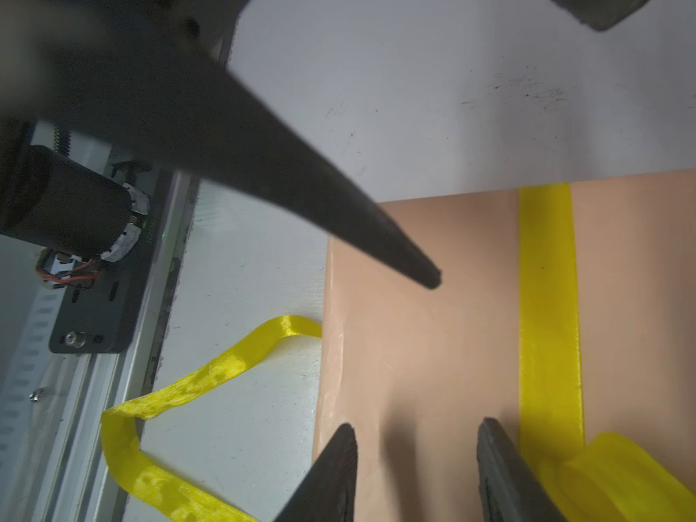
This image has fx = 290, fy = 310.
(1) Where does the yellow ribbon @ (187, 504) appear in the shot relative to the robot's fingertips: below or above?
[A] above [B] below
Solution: B
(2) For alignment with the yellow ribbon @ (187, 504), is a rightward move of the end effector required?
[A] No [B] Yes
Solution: A
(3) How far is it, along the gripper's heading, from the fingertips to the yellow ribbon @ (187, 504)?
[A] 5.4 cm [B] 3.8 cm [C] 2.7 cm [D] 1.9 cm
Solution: B
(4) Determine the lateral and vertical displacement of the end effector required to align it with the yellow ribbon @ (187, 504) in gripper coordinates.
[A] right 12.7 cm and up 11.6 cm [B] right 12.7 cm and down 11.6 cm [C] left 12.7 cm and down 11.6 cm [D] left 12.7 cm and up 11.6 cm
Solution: C
